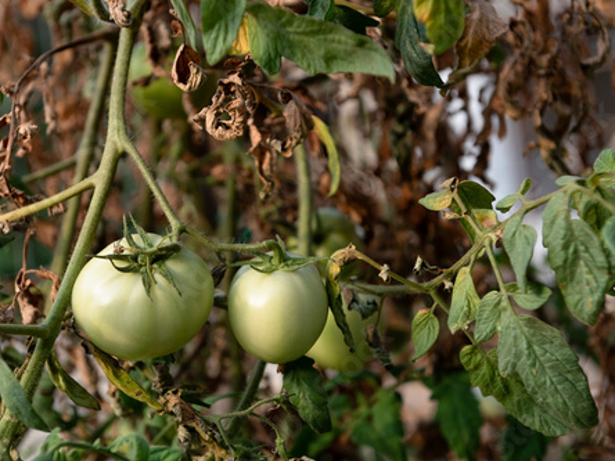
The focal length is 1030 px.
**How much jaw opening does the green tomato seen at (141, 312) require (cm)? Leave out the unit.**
6.8

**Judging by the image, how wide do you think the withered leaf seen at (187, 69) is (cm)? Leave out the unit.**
1.5

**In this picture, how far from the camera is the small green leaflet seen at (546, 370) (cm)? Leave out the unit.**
47.2

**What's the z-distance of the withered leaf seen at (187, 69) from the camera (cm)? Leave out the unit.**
54.0

